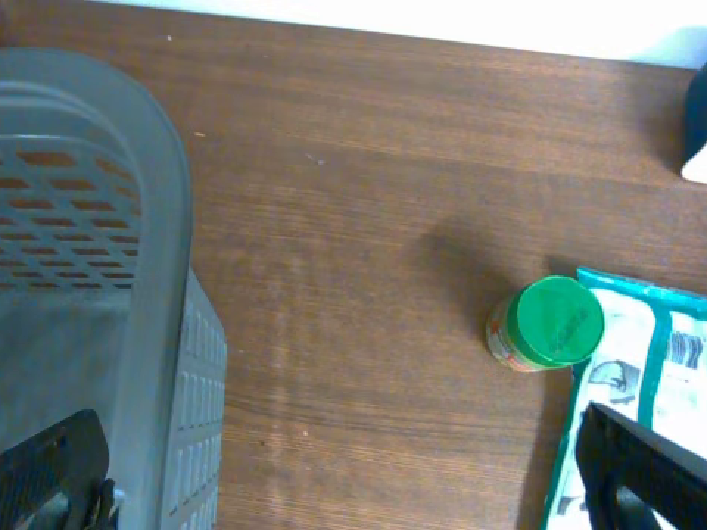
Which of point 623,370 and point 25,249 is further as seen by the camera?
point 623,370

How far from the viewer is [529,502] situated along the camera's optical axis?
0.396m

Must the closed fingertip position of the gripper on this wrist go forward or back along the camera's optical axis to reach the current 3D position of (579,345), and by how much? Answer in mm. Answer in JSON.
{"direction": "forward", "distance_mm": 259}

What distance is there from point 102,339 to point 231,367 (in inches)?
4.46

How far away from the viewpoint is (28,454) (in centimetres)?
7.3

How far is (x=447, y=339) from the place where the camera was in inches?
17.09

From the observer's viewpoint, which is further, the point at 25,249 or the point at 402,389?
the point at 402,389

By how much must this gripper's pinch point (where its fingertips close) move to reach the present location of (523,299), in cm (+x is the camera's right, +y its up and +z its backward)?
(13.0, 0.8, -26.5)

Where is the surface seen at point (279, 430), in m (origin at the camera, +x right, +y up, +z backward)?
(-0.064, -0.141, -0.407)

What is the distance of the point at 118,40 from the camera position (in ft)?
1.705

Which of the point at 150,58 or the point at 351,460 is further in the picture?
the point at 150,58

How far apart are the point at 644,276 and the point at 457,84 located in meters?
0.269

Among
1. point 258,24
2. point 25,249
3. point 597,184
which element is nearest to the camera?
point 25,249

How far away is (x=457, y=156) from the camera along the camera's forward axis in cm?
48.9

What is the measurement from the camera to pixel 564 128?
0.501m

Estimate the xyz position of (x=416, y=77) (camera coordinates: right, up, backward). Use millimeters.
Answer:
(67, 202, -515)

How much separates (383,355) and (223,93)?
319 millimetres

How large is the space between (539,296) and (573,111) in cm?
25.5

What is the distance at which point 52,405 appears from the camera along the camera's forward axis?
38.8 cm

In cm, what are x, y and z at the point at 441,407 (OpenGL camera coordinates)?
(7.6, -12.3, -41.7)

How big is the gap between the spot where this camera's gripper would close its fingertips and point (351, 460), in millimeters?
334

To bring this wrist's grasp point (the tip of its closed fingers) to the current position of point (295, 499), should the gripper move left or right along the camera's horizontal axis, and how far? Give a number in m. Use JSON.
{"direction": "left", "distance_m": 0.045}

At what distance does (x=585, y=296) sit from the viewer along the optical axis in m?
0.361

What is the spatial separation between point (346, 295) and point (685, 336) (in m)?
0.300

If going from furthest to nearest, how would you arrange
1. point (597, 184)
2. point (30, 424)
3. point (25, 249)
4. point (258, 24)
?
point (258, 24)
point (597, 184)
point (30, 424)
point (25, 249)

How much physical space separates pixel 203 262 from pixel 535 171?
340 mm

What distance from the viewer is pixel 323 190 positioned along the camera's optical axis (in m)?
0.473
